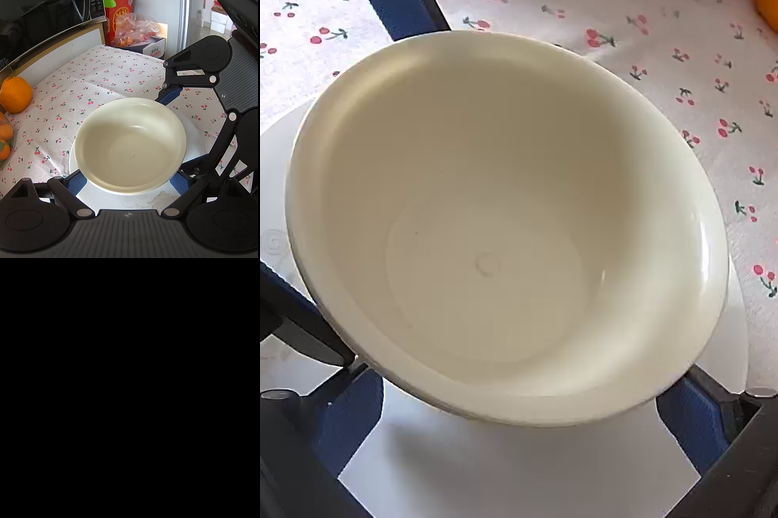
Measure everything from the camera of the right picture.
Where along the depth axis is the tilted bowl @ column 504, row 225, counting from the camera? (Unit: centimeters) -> 15.7 cm.
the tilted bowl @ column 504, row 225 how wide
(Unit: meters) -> 0.100 m.
